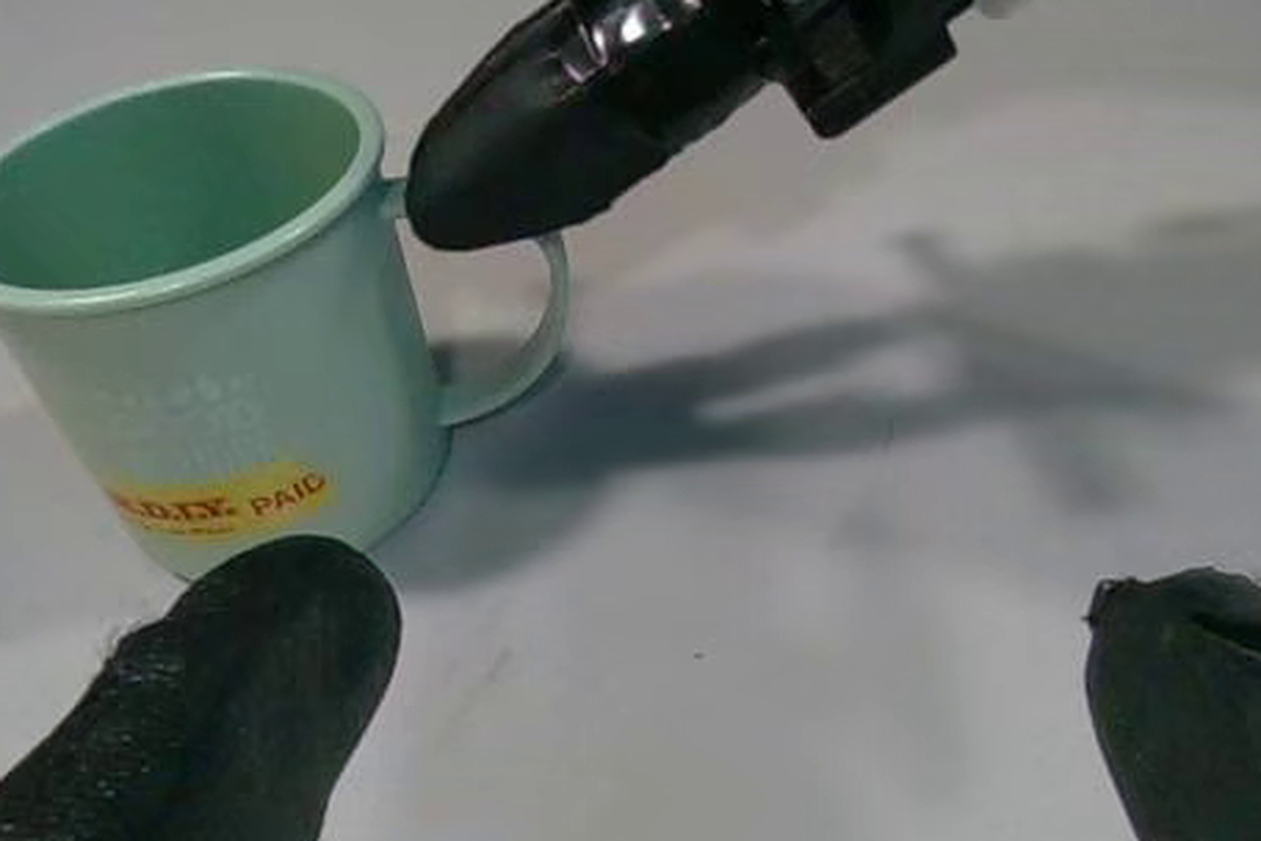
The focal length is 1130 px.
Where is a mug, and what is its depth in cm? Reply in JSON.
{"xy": [200, 313], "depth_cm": 19.6}
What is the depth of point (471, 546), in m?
0.251
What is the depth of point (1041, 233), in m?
0.307
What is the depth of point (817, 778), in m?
0.208
